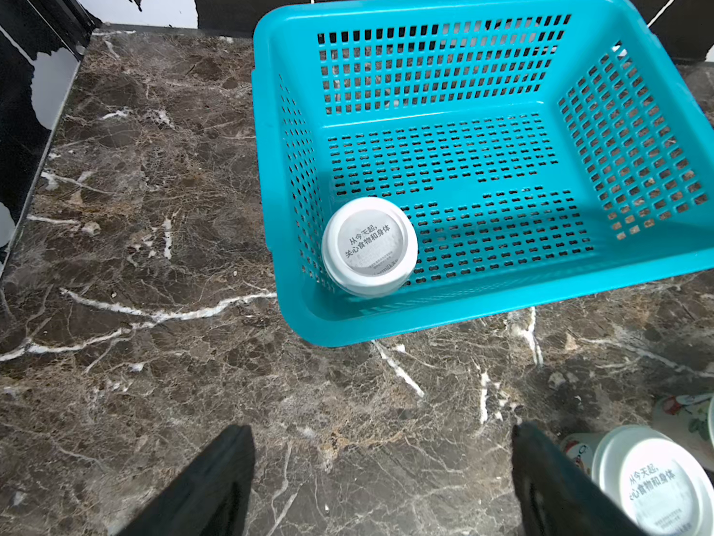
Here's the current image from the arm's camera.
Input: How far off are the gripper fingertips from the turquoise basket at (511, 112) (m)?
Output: approx. 0.387 m
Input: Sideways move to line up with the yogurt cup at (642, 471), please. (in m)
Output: 0.170 m right
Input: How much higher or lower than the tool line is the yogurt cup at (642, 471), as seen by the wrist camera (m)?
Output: 0.125 m down
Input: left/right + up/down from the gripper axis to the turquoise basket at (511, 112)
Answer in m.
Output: 0.153 m right and 0.054 m up
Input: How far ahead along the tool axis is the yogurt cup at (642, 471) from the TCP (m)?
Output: approx. 0.066 m
